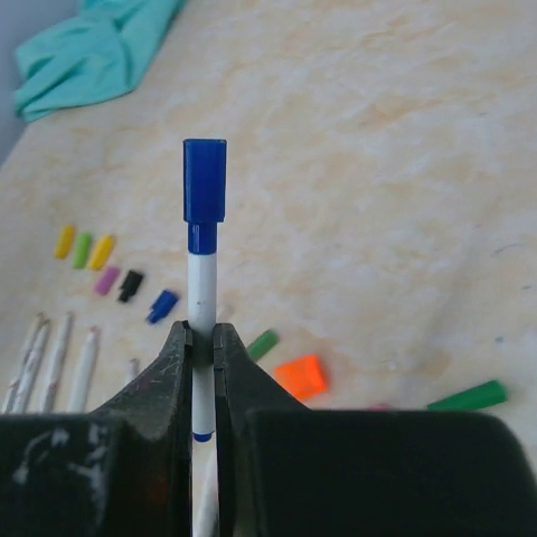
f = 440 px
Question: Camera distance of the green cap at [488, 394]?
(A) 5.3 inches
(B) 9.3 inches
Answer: B

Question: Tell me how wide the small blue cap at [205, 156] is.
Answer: 0.4 inches

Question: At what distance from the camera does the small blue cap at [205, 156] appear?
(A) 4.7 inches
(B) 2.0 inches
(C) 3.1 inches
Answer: A

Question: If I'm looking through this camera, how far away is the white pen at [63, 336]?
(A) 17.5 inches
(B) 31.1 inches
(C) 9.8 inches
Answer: A

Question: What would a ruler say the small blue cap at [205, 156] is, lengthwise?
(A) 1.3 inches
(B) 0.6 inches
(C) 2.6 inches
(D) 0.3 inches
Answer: A

